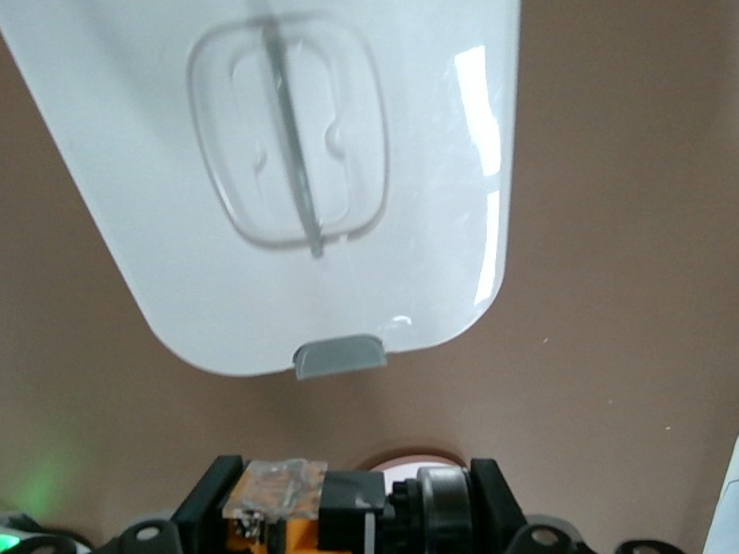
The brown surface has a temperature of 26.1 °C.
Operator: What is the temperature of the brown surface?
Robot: 26.1 °C
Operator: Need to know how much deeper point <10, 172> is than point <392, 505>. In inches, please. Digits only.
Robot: 11.5
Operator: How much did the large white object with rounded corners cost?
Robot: The photo doesn't show its price, so I can't tell.
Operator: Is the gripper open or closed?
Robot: Can't tell from this view
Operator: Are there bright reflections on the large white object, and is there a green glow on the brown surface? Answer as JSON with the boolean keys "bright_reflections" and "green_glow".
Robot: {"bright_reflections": true, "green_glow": true}
